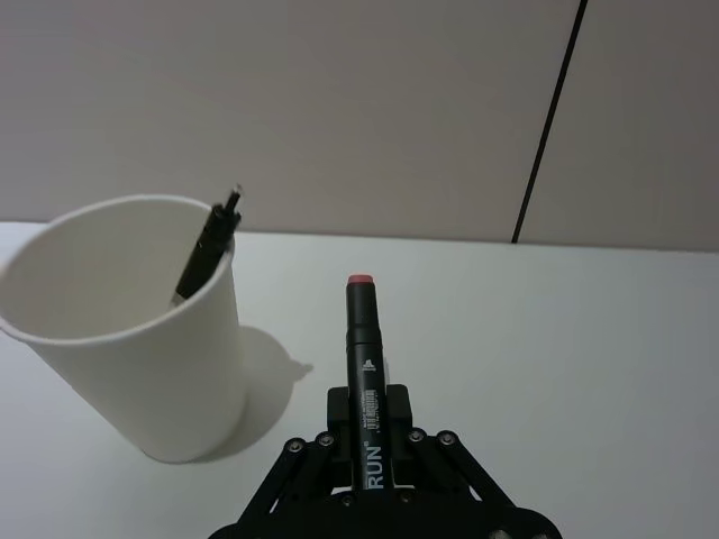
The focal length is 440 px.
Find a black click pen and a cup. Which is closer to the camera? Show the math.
Black click pen: pixel (223, 219), depth ≈ 15.9 cm
Cup: pixel (85, 291), depth ≈ 19.6 cm
Comparison: 15.9 < 19.6
Closer to the camera: black click pen
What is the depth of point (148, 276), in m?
0.213
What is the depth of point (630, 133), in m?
0.280
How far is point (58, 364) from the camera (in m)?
0.147
